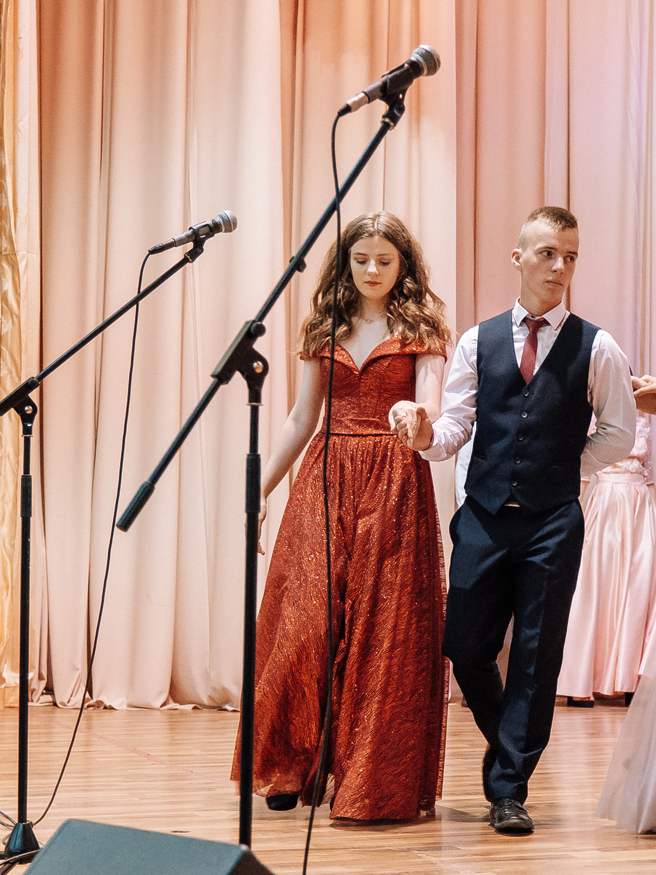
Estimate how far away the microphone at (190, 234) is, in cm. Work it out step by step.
Edge pixels: (149, 254), (232, 212)
Actual size across the view ≈ 22.4 cm
Apparent size = √((232 − 149)² + (254 − 212)²) = 93 px
Focal length ≈ 1590 px
Depth = focal length × actual size ÷ apparent size = 1590 × 22.4 ÷ 93 = 383.0 cm
